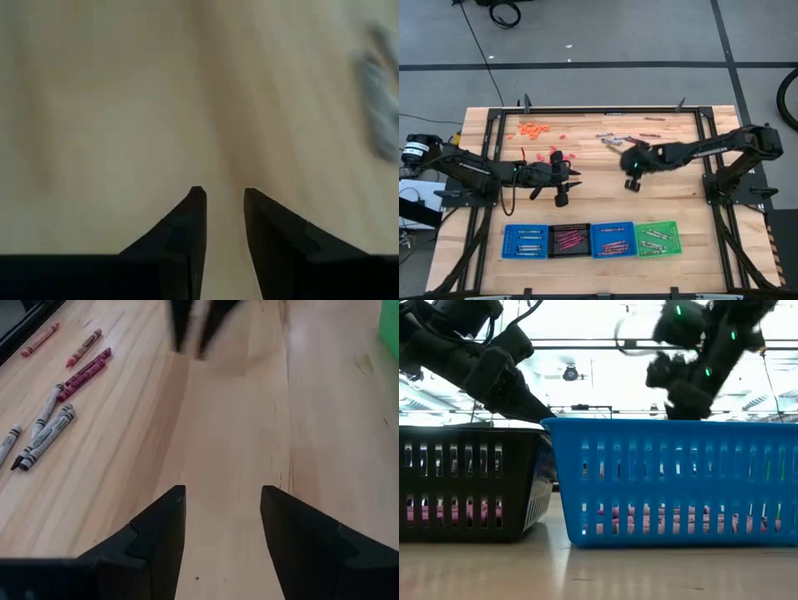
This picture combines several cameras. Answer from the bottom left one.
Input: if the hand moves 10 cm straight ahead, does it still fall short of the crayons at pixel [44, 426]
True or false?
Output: True
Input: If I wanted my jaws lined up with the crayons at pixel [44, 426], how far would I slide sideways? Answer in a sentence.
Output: The side offset from the fingertips to the crayons at pixel [44, 426] works out to 17.8 cm left.
